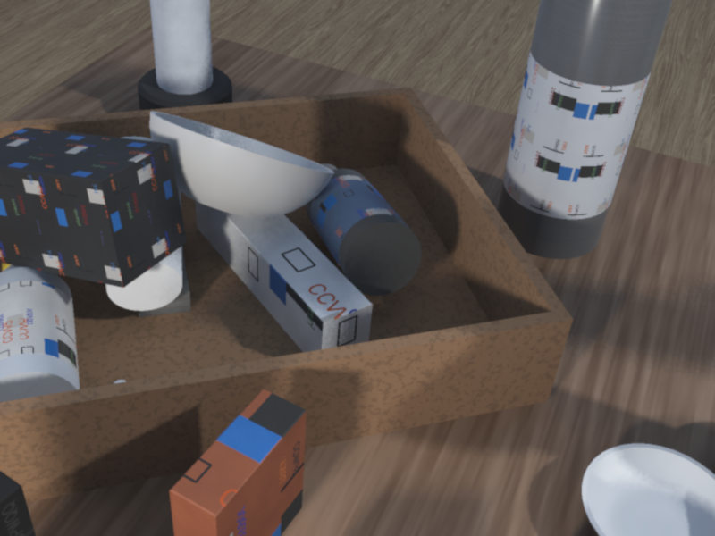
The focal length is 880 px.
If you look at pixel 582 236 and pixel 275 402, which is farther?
pixel 582 236

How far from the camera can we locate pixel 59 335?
0.535 metres

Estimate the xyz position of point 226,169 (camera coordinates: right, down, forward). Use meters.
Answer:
(-0.083, -0.063, 0.560)

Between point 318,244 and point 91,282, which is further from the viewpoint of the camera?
point 318,244

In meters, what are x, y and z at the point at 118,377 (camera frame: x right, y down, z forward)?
(-0.156, 0.072, 0.577)

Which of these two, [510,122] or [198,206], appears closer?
[198,206]

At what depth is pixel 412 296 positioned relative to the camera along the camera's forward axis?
0.659 m

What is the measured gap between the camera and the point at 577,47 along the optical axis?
60.0 centimetres

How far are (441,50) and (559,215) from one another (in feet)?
7.406

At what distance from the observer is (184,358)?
594 mm

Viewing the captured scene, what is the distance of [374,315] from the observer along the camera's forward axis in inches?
25.17

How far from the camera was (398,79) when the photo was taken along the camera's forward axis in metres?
2.663

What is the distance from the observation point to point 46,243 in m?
0.549

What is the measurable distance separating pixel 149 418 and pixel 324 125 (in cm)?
34.2

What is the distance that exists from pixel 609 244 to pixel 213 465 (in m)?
0.429

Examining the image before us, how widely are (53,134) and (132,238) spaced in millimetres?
108

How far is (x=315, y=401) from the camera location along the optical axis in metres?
0.521
